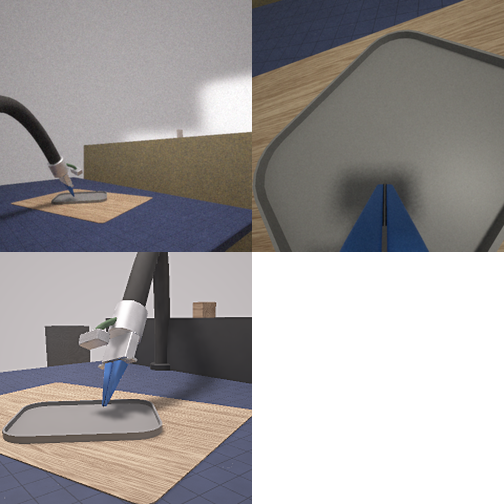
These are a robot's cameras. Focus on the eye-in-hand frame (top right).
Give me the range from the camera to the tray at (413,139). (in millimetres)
Looks like 136 millimetres.

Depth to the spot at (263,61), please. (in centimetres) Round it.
It's roughly 30 centimetres from the lens.

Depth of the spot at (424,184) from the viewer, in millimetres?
The spot at (424,184) sits about 118 millimetres away.

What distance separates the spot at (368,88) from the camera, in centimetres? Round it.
Close to 18 centimetres.

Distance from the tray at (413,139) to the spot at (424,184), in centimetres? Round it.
It comes to 4 centimetres.

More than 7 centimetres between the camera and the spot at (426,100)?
Yes.

